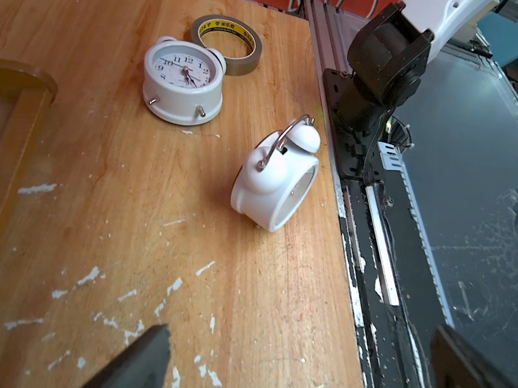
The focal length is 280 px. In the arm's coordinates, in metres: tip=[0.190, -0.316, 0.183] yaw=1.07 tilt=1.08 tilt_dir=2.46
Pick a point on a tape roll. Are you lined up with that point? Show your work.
Tape roll: at (208, 23)
Where the gripper would land if lowered straight down: (232, 360)
Error right in the picture ≈ -0.084 m
Error up in the picture ≈ 0.394 m
Picture right, in the arm's axes = (cos(yaw), sin(yaw)) = (cos(1.07), sin(1.07)) = (0.480, 0.877)
Picture up, in the arm's axes = (-sin(yaw), cos(yaw)) = (-0.877, 0.480)
Move = error right × picture right + error up × picture up = -0.084 × (0.480, 0.877) + 0.394 × (-0.877, 0.480) = (-0.386, 0.115) m
New position = tip + move = (0.190, -0.316) + (-0.386, 0.115) = (-0.196, -0.201) m
Distance to move = √((-0.386)² + 0.115²) = 0.403 m
Lined up (within 0.02 m)? 0.403 ≥ 0.02, so no
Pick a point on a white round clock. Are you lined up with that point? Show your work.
White round clock: at (184, 68)
Where the gripper would land if lowered straight down: (232, 360)
Error right in the picture ≈ -0.091 m
Error up in the picture ≈ 0.259 m
Picture right, in the arm's axes = (cos(yaw), sin(yaw)) = (cos(1.07), sin(1.07)) = (0.480, 0.877)
Picture up, in the arm's axes = (-sin(yaw), cos(yaw)) = (-0.877, 0.480)
Move = error right × picture right + error up × picture up = -0.091 × (0.480, 0.877) + 0.259 × (-0.877, 0.480) = (-0.271, 0.045) m
New position = tip + move = (0.190, -0.316) + (-0.271, 0.045) = (-0.081, -0.271) m
Distance to move = √((-0.271)² + 0.045²) = 0.275 m
Lined up (within 0.02 m)? 0.275 ≥ 0.02, so no
